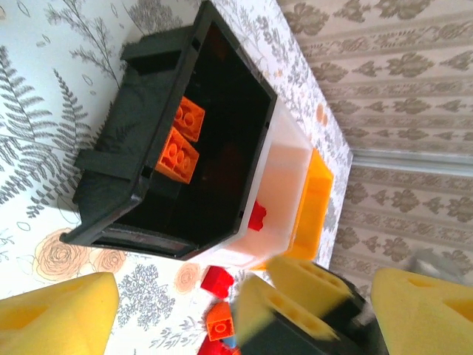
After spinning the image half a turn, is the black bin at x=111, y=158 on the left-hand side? no
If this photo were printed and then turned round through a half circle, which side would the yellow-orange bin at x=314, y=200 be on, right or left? left
